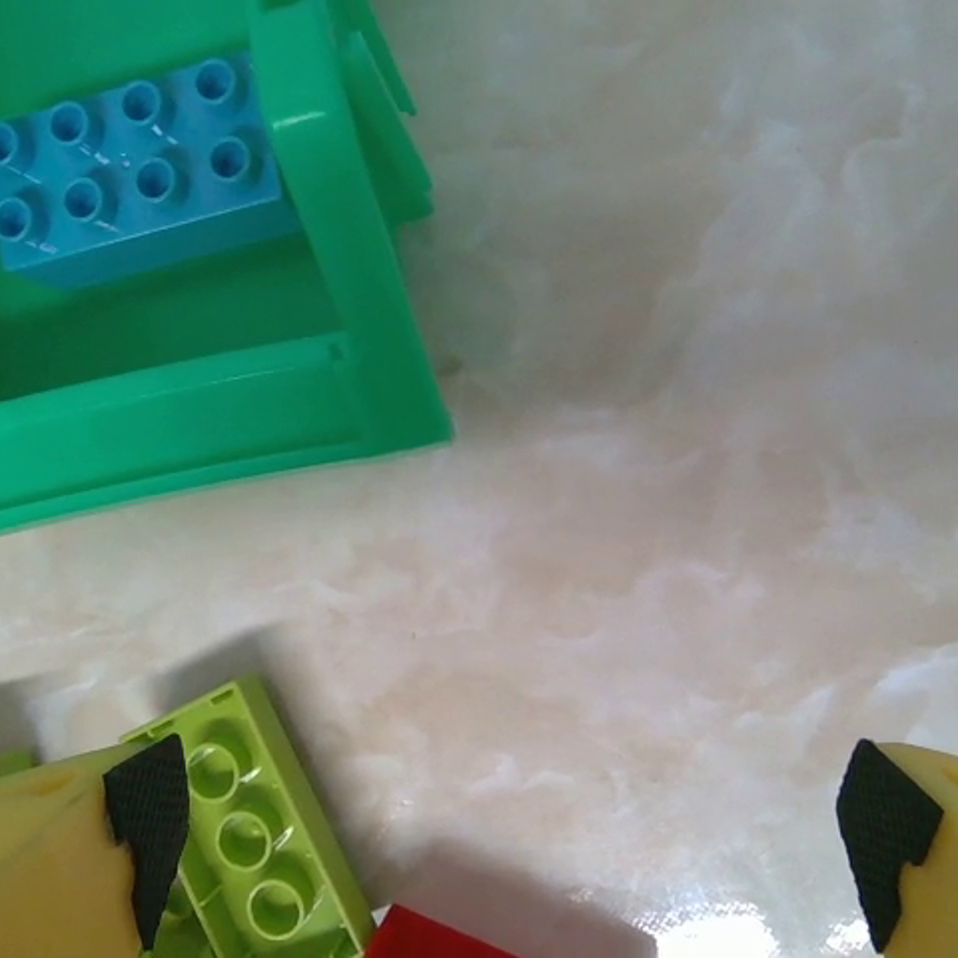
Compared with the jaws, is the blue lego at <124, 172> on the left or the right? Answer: left
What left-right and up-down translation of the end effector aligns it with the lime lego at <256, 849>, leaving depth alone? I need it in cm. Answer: 5.5 left, 7.2 down
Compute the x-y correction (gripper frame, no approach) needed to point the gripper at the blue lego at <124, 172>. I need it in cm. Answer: 7.8 left, 6.1 up
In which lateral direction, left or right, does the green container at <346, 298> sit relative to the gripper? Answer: left
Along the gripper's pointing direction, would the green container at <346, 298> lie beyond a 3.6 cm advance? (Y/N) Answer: Y.
